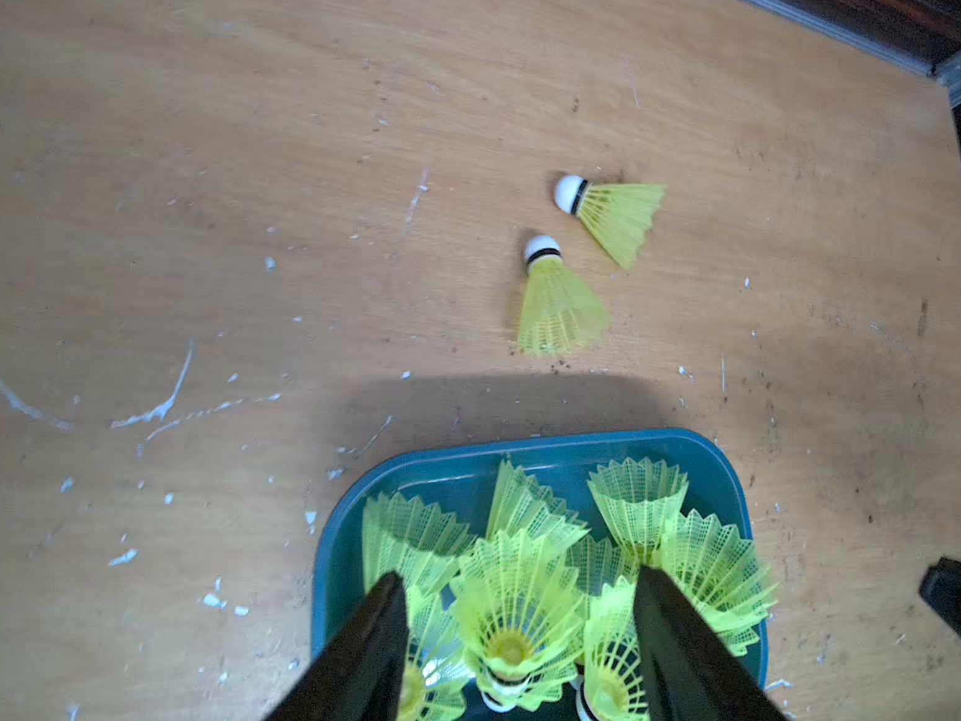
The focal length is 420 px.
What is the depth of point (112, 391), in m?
0.231
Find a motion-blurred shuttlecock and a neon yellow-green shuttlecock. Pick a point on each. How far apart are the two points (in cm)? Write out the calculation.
Motion-blurred shuttlecock: pixel (717, 570), depth ~ 23.9 cm
Neon yellow-green shuttlecock: pixel (638, 490), depth ~ 25.8 cm
Gap across the image ~ 5.4 cm
Depth gap = 25.8 - 23.9 = 1.9 cm
Total distance = sqrt(gap across the image**2 + depth gap**2) = sqrt(5.4**2 + 1.9**2) = 5.7 cm
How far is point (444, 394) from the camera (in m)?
0.281
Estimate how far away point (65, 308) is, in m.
0.231
